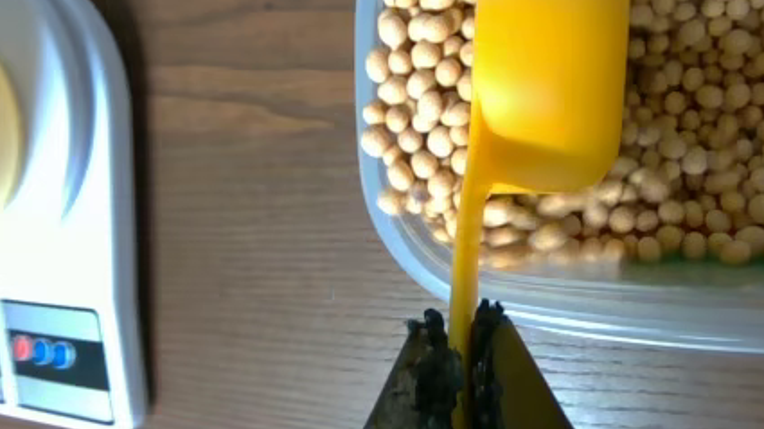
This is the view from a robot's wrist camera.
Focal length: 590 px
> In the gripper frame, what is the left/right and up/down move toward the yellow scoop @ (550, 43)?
2.1 centimetres to the right, 4.4 centimetres up.
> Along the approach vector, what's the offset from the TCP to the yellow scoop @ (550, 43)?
4.5 centimetres.
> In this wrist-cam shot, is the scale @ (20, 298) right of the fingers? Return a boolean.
False
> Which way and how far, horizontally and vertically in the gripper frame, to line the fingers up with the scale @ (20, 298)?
20.0 centimetres to the left, 10.1 centimetres down.
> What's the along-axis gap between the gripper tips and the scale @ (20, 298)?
14.6 centimetres.
